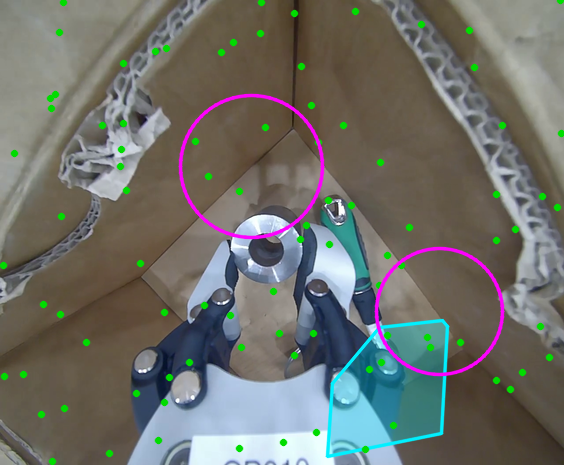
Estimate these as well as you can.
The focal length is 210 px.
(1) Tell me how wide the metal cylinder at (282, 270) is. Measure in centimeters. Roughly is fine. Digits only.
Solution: 4
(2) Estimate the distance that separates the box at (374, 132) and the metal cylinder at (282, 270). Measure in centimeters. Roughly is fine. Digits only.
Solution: 8
